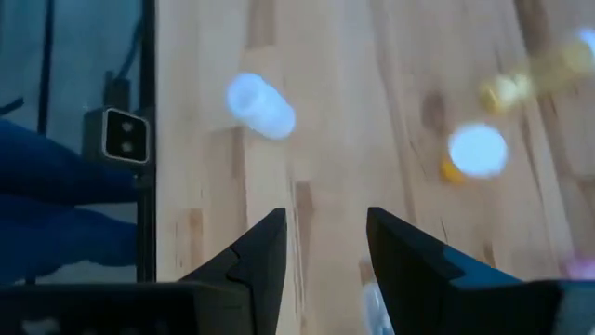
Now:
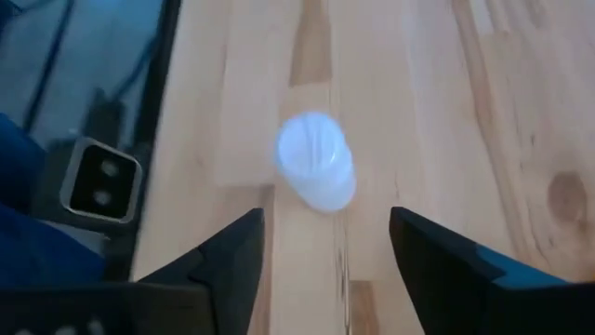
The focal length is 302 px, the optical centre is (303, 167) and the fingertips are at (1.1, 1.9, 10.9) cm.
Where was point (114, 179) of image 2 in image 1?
[132, 133]
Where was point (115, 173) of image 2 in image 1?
[131, 129]
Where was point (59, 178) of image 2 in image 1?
[97, 135]
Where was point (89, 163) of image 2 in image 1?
[113, 123]
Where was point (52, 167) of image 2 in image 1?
[89, 128]
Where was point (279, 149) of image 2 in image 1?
[231, 98]
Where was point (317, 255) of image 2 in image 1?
[273, 169]
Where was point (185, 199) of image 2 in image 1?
[184, 144]
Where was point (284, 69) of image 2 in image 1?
[241, 37]
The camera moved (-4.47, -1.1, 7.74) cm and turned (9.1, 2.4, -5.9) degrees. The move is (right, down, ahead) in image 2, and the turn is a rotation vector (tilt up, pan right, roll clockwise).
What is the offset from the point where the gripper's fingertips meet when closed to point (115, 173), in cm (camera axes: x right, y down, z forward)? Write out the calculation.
Match in image 1: (131, 129)
Lens distortion: small, but there's too little parallax to triangulate reliably
Depth by eye ≈ 19.0 cm
Right of the camera = (x − centre x) × depth / focal length = (115 − 303) × 19.0 / 302 = -11.8 cm
Down from the camera = (y − centre y) × depth / focal length = (173 − 167) × 19.0 / 302 = 0.4 cm
From the fingertips = (right, down, depth) − fingertips = (-11.8, 0.4, 19.0) − (1.1, 1.9, 10.9) = (-12.9, -1.5, 8.1) cm
Would the fingertips close on that exact spot? no
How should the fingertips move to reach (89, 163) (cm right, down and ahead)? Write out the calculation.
Match in image 1: (113, 123)
Lens distortion: small
Without the rotation = (113, 123) rotated by (-9.1, -2.4, 5.9) degrees = (101, 151)
Shift in x = 101 − 89 = 12 px
Pixels from centre = 101 − 303 = -202 px
Depth = (focal length × move right − pixels from centre × move ahead) / shift = (302 × (-4.47) − (-202) × 7.74) / 12 = (-1349.94 − (-1563.48)) / 12 = 213.54 / 12 = 17.8 cm
Right of the camera ≈ -12.8 cm
Down from the camera ≈ -0.3 cm
From the fingertips = (right, down, depth) − fingertips = (-12.8, -0.3, 17.8) − (1.1, 1.9, 10.9) = (-13.9, -2.2, 6.9) cm
Would the fingertips close on that exact spot? no
